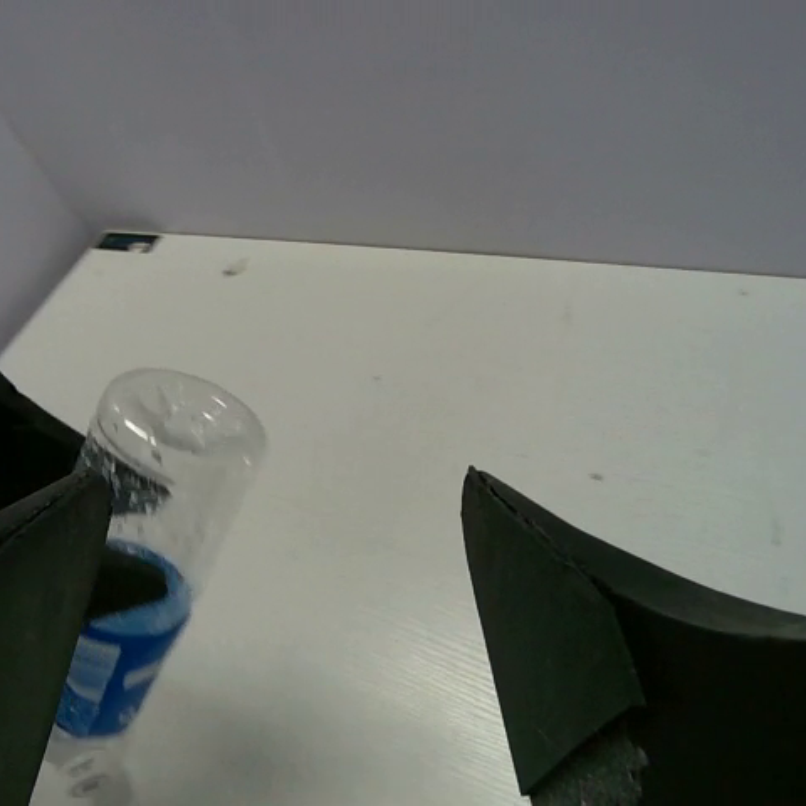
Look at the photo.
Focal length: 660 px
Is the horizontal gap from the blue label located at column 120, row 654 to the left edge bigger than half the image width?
No

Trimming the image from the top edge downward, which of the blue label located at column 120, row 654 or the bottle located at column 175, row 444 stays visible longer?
The blue label

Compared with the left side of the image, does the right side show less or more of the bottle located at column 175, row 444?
Less

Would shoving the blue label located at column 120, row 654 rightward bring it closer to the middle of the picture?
Yes

